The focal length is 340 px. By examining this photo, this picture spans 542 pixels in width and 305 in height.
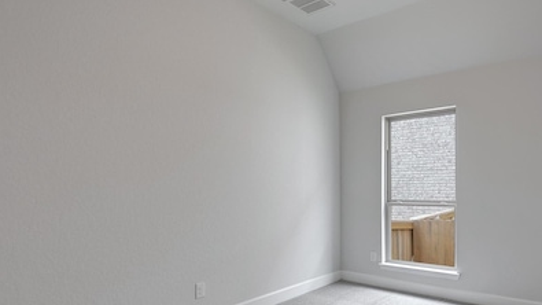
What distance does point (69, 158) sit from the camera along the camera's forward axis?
7.37 feet

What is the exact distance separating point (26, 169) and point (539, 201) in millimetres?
3692

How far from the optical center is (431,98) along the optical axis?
11.3 ft

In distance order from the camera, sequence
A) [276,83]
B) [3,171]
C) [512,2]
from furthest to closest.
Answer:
1. [276,83]
2. [512,2]
3. [3,171]

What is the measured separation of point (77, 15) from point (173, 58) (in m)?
0.61

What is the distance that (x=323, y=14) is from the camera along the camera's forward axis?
3436 mm

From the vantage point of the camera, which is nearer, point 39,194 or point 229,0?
point 39,194

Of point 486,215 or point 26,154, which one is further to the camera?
point 486,215

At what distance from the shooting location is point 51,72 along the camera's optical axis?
7.32 feet

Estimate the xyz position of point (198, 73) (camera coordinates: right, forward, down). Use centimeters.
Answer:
(-53, 290, -60)

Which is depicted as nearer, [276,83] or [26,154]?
[26,154]

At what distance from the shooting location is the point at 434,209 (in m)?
3.64

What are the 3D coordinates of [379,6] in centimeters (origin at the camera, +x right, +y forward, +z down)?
(102, 317, -132)

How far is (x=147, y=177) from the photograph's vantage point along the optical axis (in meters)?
2.54

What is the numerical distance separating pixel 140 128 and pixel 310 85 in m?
1.95

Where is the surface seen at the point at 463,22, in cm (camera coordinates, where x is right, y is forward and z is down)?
(172, 296, -115)

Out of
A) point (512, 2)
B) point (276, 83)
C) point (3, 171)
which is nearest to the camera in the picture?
point (3, 171)

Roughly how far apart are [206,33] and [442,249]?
10.9 feet

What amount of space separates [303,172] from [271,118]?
0.69 metres

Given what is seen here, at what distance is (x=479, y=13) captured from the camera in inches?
112

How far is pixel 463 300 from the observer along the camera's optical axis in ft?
9.78

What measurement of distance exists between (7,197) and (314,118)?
8.85 feet

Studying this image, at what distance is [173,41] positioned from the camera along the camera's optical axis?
2784 mm
